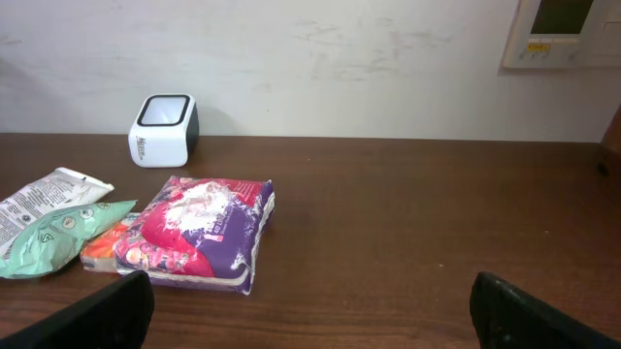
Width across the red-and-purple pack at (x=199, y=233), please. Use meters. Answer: 0.120 meters
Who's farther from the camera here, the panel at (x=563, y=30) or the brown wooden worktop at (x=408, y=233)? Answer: The panel
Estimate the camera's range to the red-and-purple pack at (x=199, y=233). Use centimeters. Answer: 28.1 centimeters
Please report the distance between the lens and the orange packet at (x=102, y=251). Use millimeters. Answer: 309 millimeters
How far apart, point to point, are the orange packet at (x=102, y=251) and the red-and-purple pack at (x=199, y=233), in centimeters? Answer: 11.3 centimeters
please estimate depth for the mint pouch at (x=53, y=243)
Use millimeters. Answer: 289 millimeters
